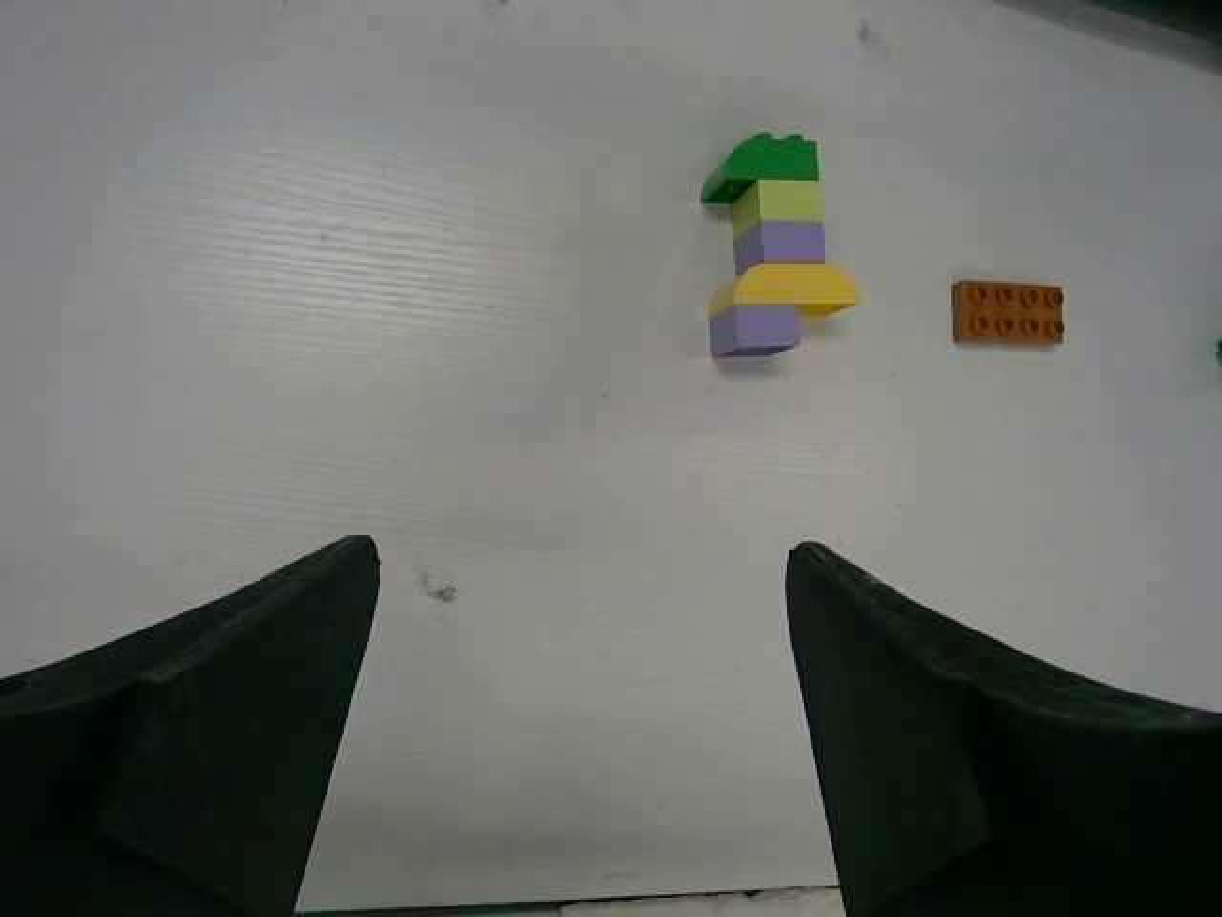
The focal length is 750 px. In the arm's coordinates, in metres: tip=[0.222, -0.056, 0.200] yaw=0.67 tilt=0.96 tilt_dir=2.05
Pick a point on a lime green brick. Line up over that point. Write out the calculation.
Lime green brick: at (770, 199)
Spot straight below the gripper: (483, 529)
Error right in the image: about 0.122 m
Error up in the image: about 0.148 m
Image right, in the arm's axes = (cos(yaw), sin(yaw)) = (cos(0.67), sin(0.67)) = (0.784, 0.621)
Image up, in the arm's axes = (-sin(yaw), cos(yaw)) = (-0.621, 0.784)
Move = error right * image right + error up * image up = 0.122 * (0.784, 0.621) + 0.148 * (-0.621, 0.784) = (0.004, 0.192) m
Target = tip + move = (0.222, -0.056) + (0.004, 0.192) = (0.226, 0.136) m
Distance to move = sqrt(0.004^2 + 0.192^2) = 0.192 m
Already lined up (within 0.02 m)? 0.192 >= 0.02, so no
